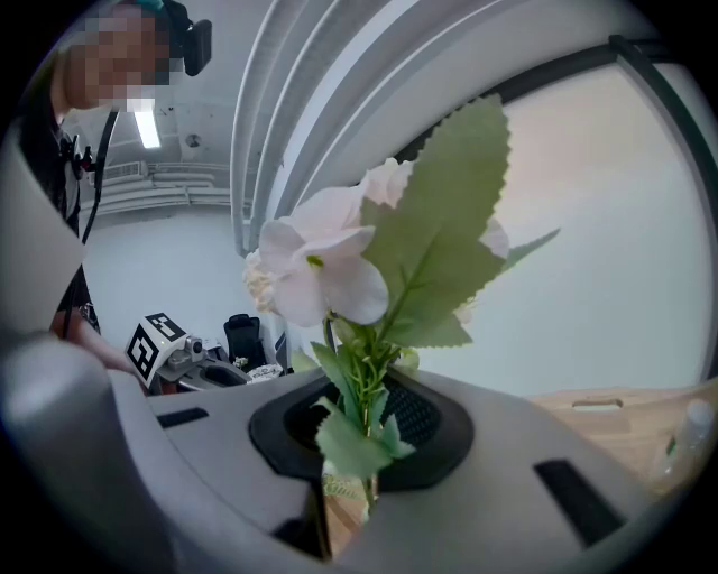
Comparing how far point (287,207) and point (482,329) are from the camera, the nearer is point (482,329).
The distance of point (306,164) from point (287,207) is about 0.62 m.
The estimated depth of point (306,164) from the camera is 1.05 m.
